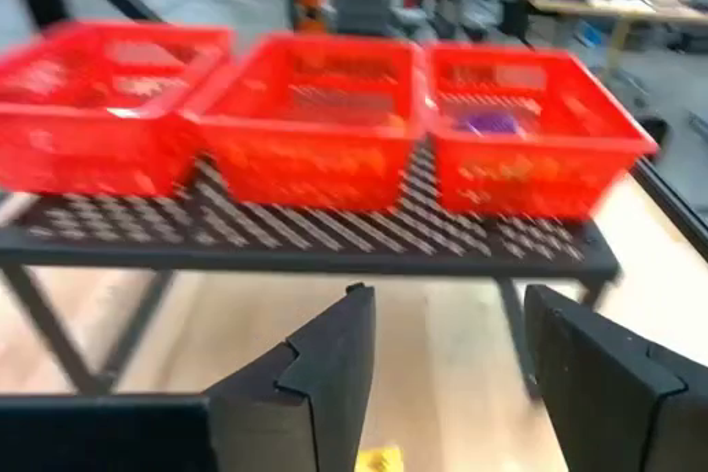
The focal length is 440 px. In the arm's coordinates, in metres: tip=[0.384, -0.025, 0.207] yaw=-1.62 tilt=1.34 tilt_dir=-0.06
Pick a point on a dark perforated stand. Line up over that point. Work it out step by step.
Dark perforated stand: at (323, 232)
Spot straight below the gripper: below the picture
Error right in the picture ≈ -0.051 m
Error up in the picture ≈ 0.114 m
Picture right, in the arm's axes = (cos(yaw), sin(yaw)) = (cos(-1.62), sin(-1.62)) = (-0.049, -0.999)
Picture up, in the arm's axes = (-sin(yaw), cos(yaw)) = (0.999, -0.049)
Move = error right × picture right + error up × picture up = -0.051 × (-0.049, -0.999) + 0.114 × (0.999, -0.049) = (0.116, 0.045) m
Goal = tip + move = (0.384, -0.025) + (0.116, 0.045) = (0.500, 0.020) m
Length of the move = √(0.116² + 0.045²) = 0.124 m
Already lined up (within 0.02 m)? 0.124 ≥ 0.02, so no
